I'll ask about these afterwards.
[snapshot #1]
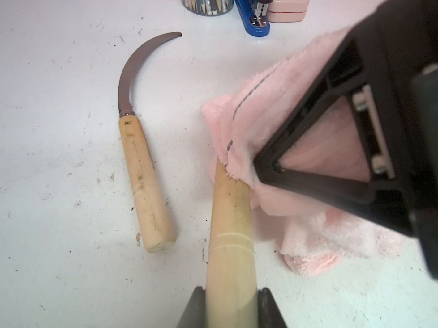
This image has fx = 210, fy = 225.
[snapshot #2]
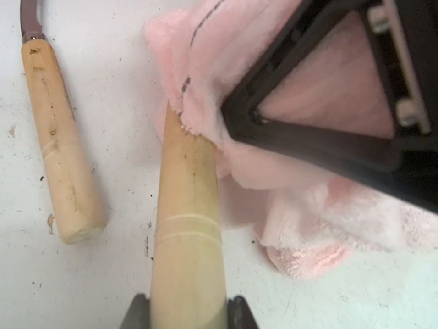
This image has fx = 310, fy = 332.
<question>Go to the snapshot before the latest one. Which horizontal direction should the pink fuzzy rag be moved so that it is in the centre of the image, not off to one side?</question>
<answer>left</answer>
